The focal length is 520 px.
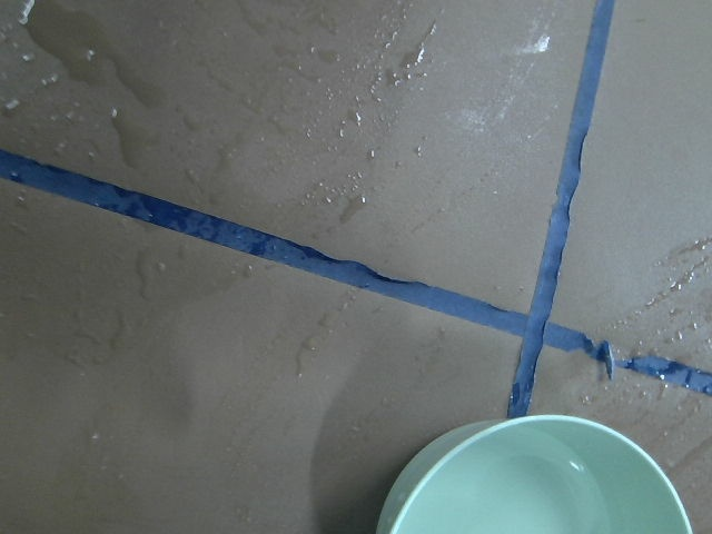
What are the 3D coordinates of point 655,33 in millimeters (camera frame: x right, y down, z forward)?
(148, -116, 254)

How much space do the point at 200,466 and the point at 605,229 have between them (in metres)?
0.203

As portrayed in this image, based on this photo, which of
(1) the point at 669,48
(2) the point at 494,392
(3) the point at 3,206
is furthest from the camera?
(1) the point at 669,48

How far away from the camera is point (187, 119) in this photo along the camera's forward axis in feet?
0.679

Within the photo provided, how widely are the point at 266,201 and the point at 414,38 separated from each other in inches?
3.91

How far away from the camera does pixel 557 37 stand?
0.243 metres

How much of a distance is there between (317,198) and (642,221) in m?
0.154

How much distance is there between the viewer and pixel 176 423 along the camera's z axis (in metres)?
0.196

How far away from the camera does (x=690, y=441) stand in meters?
0.240

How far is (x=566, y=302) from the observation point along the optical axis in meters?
0.233

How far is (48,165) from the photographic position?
19.5cm

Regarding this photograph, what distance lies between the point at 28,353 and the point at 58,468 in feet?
0.143

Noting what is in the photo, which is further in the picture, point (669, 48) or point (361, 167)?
point (669, 48)

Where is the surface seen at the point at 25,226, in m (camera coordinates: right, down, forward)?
(-0.123, -0.016, 0.192)

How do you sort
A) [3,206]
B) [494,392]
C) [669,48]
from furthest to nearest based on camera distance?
[669,48], [494,392], [3,206]

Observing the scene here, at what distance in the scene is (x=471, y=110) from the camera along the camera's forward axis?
231mm

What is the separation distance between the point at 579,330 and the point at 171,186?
0.185 meters

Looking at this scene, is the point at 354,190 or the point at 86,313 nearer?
the point at 86,313

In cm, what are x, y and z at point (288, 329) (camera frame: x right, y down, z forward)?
(-2.7, 2.4, 20.8)

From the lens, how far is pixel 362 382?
0.695 feet

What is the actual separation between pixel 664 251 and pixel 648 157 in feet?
0.151

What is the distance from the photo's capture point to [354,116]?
22.1 centimetres
